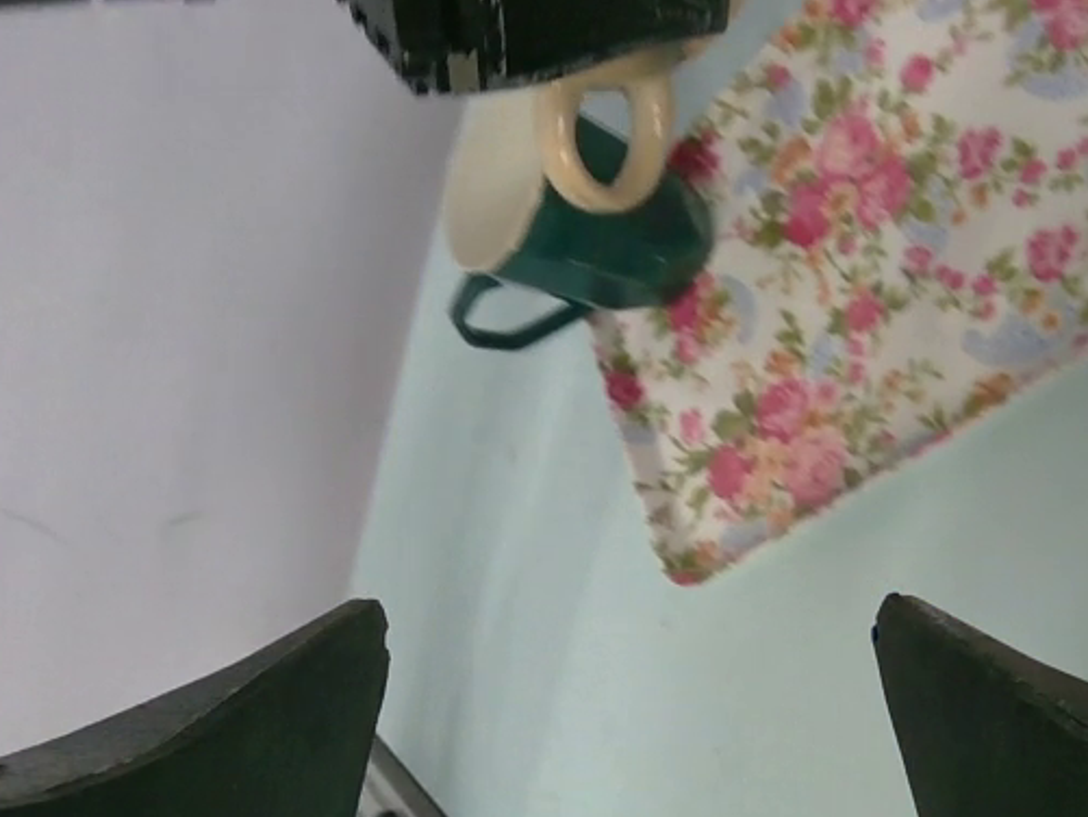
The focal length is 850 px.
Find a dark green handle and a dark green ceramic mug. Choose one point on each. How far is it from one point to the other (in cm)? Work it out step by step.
Dark green handle: at (476, 285), depth ~ 39.6 cm
Dark green ceramic mug: at (513, 231), depth ~ 35.1 cm
Gap across the image ~ 2.6 cm
Depth gap = 39.6 - 35.1 = 4.5 cm
Straight-line distance = sqrt(gap across the image**2 + depth gap**2) = sqrt(2.6**2 + 4.5**2) = 5.2 cm
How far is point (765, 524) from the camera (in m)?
0.382
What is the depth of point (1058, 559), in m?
0.291
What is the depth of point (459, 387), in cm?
59.0
